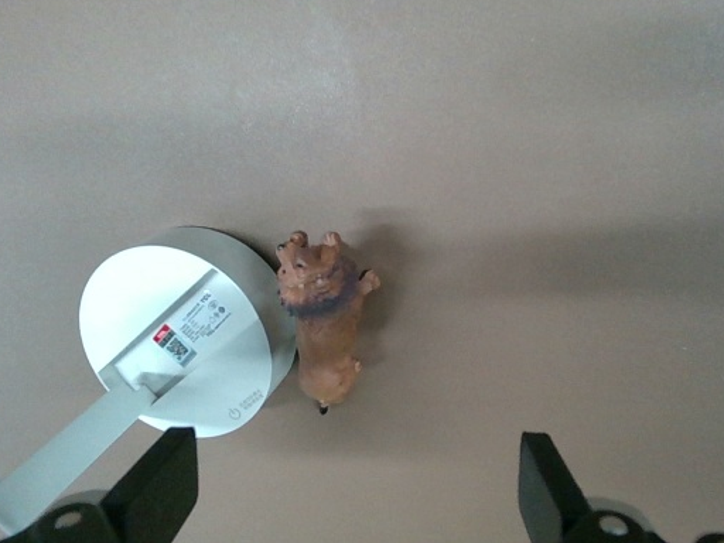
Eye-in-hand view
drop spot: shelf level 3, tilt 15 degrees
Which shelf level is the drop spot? Level 3
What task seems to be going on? Possibly picking up the animal figurine.
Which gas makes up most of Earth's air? Nitrogen
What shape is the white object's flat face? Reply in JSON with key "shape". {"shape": "round"}
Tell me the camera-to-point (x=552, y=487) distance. 0.119 meters
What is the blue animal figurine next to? It's brown, beside a white round object.
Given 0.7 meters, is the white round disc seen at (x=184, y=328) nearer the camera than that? yes
